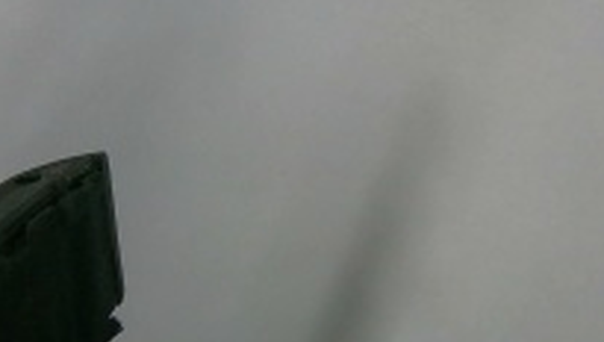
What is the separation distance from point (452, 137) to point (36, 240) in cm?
13.8

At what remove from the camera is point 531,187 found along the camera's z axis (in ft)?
0.618

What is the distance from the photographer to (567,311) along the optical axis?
183mm

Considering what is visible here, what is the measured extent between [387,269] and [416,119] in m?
0.046

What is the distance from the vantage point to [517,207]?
0.614 feet

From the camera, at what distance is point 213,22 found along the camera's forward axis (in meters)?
0.195

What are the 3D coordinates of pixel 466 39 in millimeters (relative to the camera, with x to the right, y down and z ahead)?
(52, -41, 196)

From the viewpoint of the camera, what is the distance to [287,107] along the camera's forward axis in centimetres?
19.1

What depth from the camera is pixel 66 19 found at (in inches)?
7.66

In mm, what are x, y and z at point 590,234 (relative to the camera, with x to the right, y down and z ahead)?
(88, 19, 186)

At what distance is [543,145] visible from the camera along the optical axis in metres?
0.190

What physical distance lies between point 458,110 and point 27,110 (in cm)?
12.5

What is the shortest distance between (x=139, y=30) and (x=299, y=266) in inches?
3.31

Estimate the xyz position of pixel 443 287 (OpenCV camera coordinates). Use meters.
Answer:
(0.042, 0.034, 0.183)

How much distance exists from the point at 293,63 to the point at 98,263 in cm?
11.6

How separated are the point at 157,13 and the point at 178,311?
0.087 meters

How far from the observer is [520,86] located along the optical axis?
0.193 m

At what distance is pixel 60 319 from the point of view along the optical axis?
3.17 inches
